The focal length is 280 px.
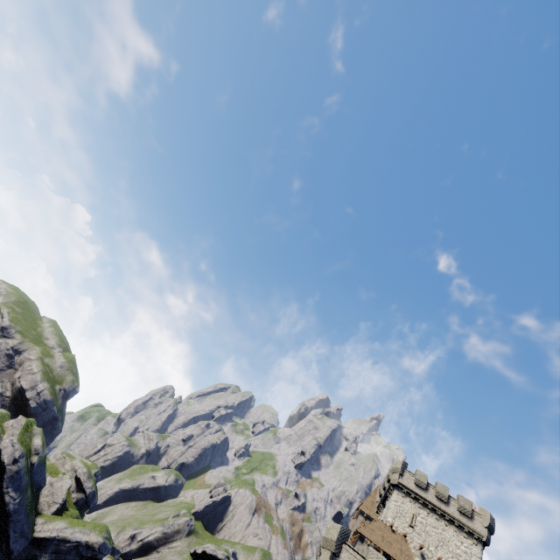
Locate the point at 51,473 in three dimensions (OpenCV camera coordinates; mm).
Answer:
(-40374, 34198, 49406)

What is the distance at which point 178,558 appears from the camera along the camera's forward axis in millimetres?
52938

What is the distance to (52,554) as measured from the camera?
129 feet

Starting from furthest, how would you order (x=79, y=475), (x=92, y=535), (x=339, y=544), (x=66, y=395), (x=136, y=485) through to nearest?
(x=136, y=485)
(x=66, y=395)
(x=79, y=475)
(x=92, y=535)
(x=339, y=544)

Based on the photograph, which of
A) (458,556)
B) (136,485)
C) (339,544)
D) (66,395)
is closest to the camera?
(339,544)

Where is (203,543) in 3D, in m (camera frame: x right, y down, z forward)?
(-17.71, 61.01, 64.75)

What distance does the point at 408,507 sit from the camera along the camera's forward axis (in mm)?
34625

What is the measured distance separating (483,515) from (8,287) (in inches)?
4395

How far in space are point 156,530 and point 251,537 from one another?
2570 centimetres

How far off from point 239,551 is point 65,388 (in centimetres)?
5554

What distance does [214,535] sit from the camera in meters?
72.3

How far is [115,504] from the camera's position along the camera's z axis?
7200 cm

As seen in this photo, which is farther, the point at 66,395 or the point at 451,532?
the point at 66,395

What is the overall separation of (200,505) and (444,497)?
64.1m

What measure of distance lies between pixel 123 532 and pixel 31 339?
4723cm

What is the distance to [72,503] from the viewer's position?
47.9m

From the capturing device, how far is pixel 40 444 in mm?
42781

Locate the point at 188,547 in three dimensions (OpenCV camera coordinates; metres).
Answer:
(-20.26, 59.22, 62.03)

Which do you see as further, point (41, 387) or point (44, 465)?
point (41, 387)

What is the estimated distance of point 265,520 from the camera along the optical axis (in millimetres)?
78375

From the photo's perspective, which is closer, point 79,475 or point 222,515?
point 79,475

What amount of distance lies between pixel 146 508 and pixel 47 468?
3371 centimetres

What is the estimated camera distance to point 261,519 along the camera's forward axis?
77.7m
